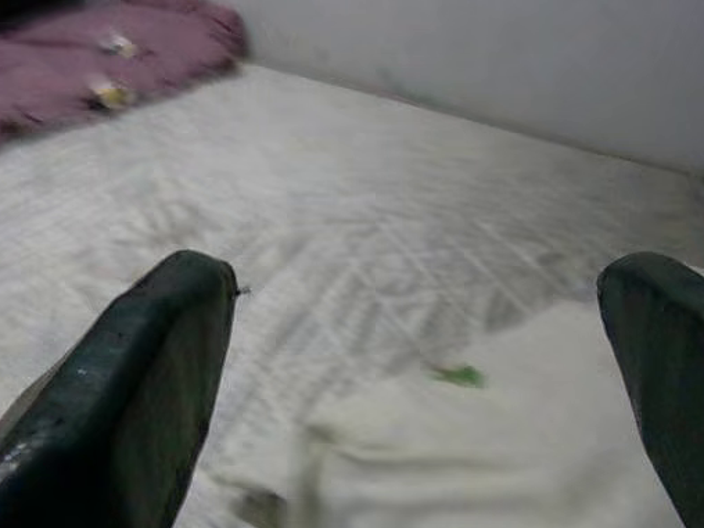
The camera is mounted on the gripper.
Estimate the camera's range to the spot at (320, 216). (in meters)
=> The depth is 0.902 meters.
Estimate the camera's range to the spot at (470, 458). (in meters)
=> The depth is 0.380 meters.
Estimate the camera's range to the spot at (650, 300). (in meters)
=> The depth is 0.085 meters.
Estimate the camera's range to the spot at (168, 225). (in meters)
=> The depth is 0.825 meters.
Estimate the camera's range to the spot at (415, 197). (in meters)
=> The depth is 1.005 meters.
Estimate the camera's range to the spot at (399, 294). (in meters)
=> The depth is 0.761 meters.
